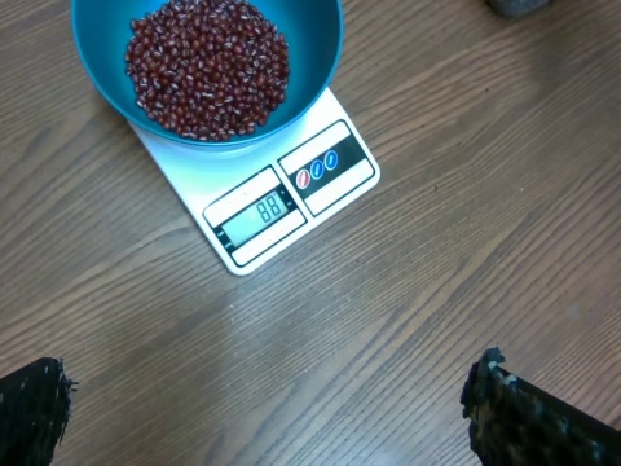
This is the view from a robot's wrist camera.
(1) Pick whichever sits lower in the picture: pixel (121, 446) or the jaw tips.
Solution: Pixel (121, 446).
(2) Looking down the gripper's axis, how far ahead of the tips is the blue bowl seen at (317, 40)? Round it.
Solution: 0.26 m.
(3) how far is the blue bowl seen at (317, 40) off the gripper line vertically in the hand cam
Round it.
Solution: Up by 0.06 m.
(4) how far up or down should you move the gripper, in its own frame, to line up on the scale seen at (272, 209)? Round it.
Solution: Down by 0.06 m.
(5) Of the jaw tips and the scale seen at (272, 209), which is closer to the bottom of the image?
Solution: The jaw tips.
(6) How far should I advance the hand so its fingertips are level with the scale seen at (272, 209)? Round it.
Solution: 0.24 m.
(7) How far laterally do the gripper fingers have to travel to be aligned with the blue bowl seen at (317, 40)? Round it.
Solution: Right by 0.03 m.
